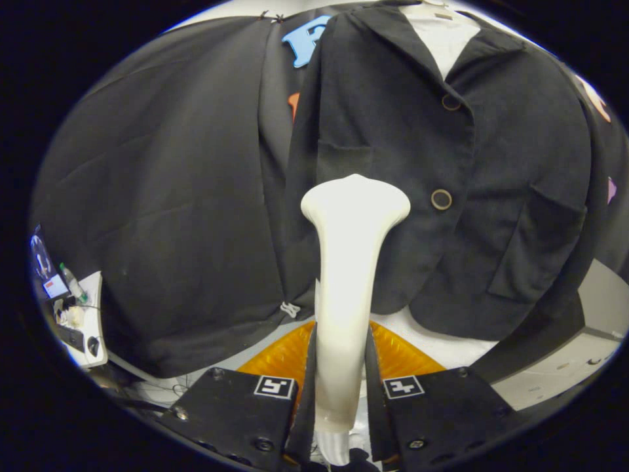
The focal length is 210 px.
In the comparison between the white garment steamer at (346, 288) and the hanging black buttoned jacket at (443, 144), the closer to the camera is the white garment steamer.
In this image, the depth of the spot at (413, 230) is roughly 0.19 m.
Between the spot at (343, 282) and the spot at (352, 92), the one lying at greater depth is the spot at (352, 92).
Of the spot at (183, 239) and the spot at (513, 168), the camera is farther from the spot at (183, 239).
